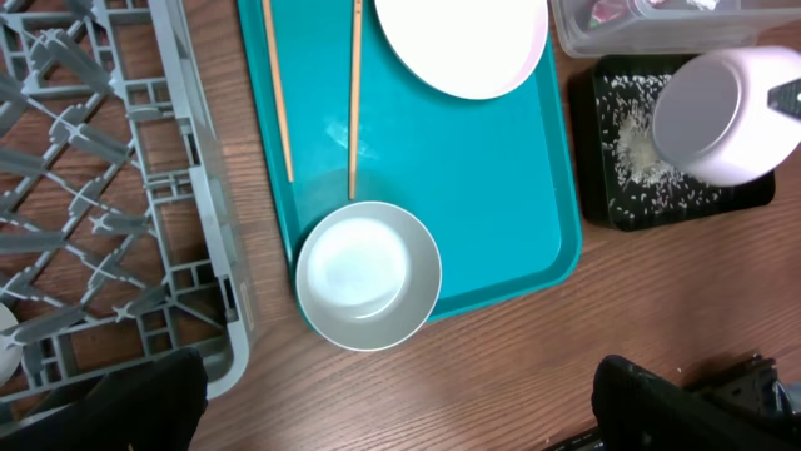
[request] If you push the thin wooden chopstick @ (277, 68) sideways from its right side, as seen from the camera, does it move away from the gripper or toward the gripper?
[reply] away from the gripper
[request] Which direction, left or right, do you sweep the thin wooden chopstick @ (277, 68) to get it closer to the gripper, as the camera sees it?
[reply] right
